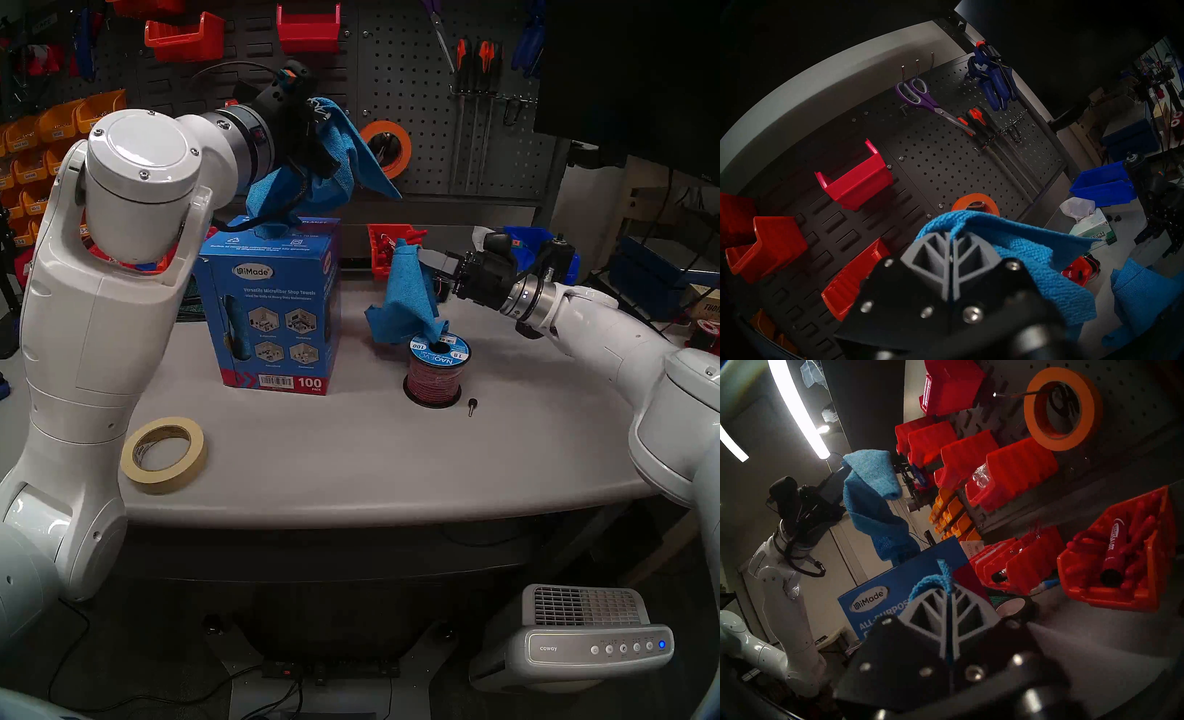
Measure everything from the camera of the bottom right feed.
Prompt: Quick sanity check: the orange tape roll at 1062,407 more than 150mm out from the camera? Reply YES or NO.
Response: YES

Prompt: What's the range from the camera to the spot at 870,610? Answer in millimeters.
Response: 219mm.

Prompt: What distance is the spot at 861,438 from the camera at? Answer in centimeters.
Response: Roughly 80.3cm from the viewpoint.

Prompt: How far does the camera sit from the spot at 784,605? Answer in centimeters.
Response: Somewhere near 28.8cm.

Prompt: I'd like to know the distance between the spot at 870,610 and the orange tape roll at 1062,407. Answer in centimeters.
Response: Approximately 40.4cm.

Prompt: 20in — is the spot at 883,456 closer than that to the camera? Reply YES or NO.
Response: YES

